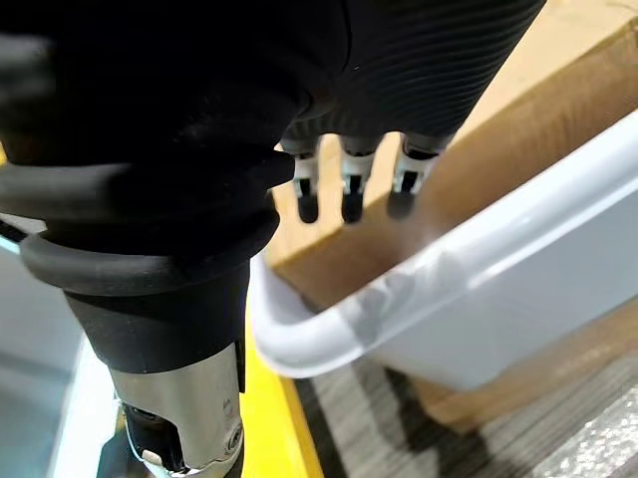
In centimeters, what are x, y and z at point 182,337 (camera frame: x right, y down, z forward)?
(-2.6, 1.7, 6.0)

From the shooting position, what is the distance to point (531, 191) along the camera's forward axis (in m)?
0.140

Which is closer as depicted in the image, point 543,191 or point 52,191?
point 52,191

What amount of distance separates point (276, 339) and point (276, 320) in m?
0.018

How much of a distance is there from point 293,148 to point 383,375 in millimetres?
620

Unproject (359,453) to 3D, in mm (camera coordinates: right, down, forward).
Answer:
(89, 392, 586)

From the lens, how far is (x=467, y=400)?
1.417 feet

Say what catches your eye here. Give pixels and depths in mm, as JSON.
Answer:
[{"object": "white bin", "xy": [479, 268], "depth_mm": 152}, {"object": "cardboard box", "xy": [559, 109], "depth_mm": 157}]

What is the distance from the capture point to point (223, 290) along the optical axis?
6.2 centimetres

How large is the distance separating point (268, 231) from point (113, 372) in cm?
4.5

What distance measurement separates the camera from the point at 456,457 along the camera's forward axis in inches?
19.33

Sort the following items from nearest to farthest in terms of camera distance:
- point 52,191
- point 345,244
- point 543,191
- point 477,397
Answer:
point 52,191 → point 543,191 → point 345,244 → point 477,397

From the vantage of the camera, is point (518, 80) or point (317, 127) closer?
point (317, 127)

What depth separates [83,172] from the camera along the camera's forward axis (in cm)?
4.4

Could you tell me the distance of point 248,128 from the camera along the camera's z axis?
54 millimetres

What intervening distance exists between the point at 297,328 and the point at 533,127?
6.68 inches

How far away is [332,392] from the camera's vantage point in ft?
2.248

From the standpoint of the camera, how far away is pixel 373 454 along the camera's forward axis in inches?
22.40
